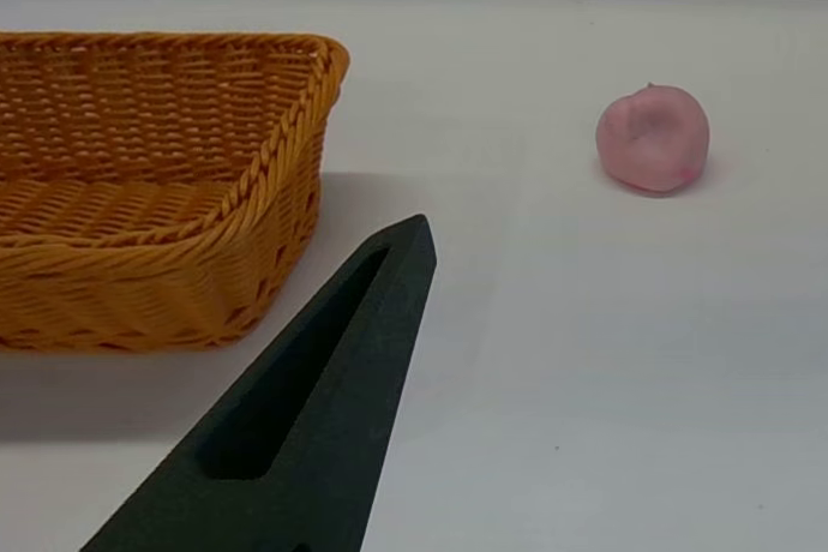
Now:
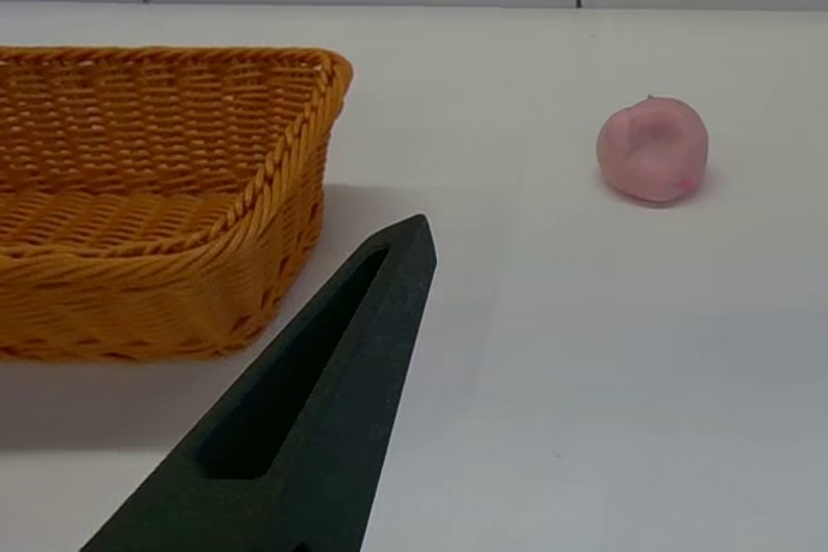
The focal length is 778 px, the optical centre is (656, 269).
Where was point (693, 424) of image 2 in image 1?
[692, 416]
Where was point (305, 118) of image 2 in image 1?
[301, 105]
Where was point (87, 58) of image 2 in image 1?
[79, 44]
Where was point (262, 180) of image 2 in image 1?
[257, 169]
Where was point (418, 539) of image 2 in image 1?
[415, 532]
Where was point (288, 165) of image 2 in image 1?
[284, 153]
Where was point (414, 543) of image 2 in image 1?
[411, 536]
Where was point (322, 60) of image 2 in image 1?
[318, 47]
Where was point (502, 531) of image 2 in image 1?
[500, 524]
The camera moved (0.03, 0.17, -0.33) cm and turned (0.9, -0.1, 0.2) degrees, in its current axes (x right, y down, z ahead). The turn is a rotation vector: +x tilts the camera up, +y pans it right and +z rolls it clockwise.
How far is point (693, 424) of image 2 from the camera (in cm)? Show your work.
In image 1: (692, 416)
Lens distortion: small
Without the rotation = (692, 416) rotated by (-0.9, 0.1, -0.2) degrees = (694, 429)
Shift in y = 429 - 424 = 5 px, too small to triangulate
Depth by eye: about 33.2 cm
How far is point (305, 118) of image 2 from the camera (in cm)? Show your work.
In image 1: (301, 105)
Lens distortion: small
Without the rotation = (301, 105) rotated by (-0.9, 0.1, -0.2) degrees = (303, 119)
Shift in x = 303 - 305 = -2 px, too small to triangulate
Depth by eye: about 37.9 cm
